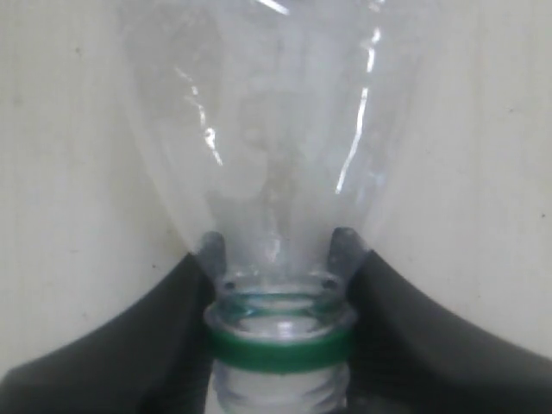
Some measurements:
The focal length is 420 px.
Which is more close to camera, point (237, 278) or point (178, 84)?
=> In the comparison between point (237, 278) and point (178, 84), the closer to the camera is point (237, 278).
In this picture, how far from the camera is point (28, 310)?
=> The camera is separated from point (28, 310) by 0.137 m.
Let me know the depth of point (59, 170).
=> Point (59, 170) appears at a camera distance of 0.134 m.
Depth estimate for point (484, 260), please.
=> The distance from the camera to point (484, 260) is 0.130 m.
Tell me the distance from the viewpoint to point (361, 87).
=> In this image, the depth of point (361, 87) is roughly 0.130 m.
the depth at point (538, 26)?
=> In camera coordinates, point (538, 26) has a depth of 0.126 m.
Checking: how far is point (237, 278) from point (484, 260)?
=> The 3D distance between point (237, 278) and point (484, 260) comes to 0.076 m.
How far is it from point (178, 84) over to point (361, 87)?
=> The segment joining point (178, 84) and point (361, 87) has a length of 0.056 m.
